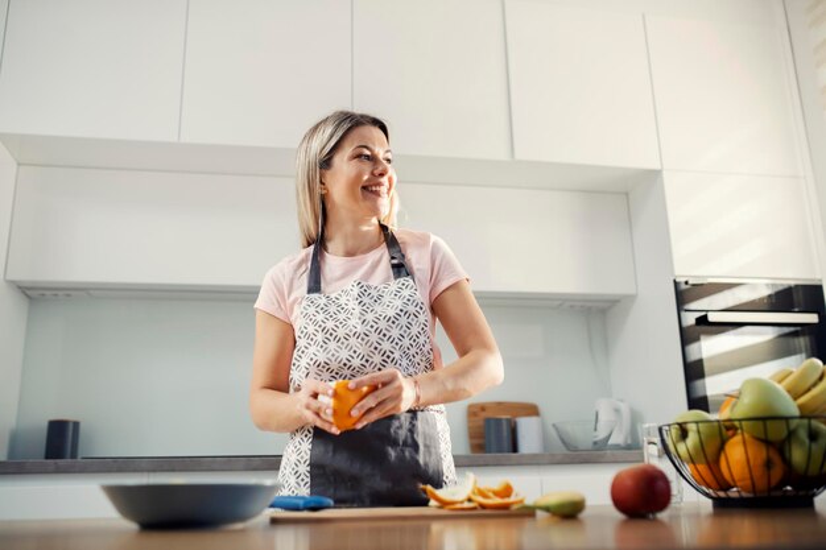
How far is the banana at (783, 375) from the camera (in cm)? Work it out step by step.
Edges: (773, 381), (790, 368)
Physical span ≈ 2.5 cm
Span in pixels = sqrt((790 - 773)^2 + (381 - 368)^2) = 21 px
Focal length ≈ 770 px
Distance = focal length * physical span / span in pixels = 770 * 2.5 / 21 = 91.7 cm
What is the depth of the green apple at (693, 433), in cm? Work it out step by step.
Edges: (668, 439), (725, 439)
Physical span ≈ 6.0 cm
Span in pixels = 725 - 668 = 57 px
Distance = focal length * physical span / span in pixels = 770 * 6.0 / 57 = 81.1 cm
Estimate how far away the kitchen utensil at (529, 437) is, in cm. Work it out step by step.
Edges: (529, 416), (529, 453)
Physical span ≈ 13.9 cm
Span in pixels = 453 - 416 = 37 px
Distance = focal length * physical span / span in pixels = 770 * 13.9 / 37 = 289.3 cm
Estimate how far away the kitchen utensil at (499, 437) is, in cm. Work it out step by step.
Edges: (499, 417), (499, 453)
Physical span ≈ 13.2 cm
Span in pixels = 453 - 417 = 36 px
Distance = focal length * physical span / span in pixels = 770 * 13.2 / 36 = 282.3 cm
